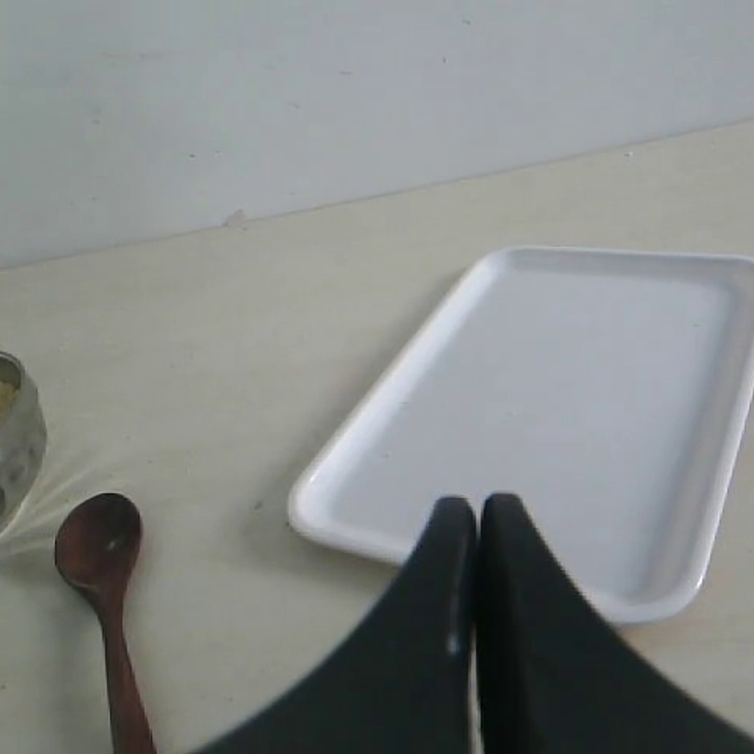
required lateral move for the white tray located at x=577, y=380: right
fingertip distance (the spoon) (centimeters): 32.5
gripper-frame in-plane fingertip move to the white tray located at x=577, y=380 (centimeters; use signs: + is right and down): [5.6, 9.4]
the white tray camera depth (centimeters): 42.2
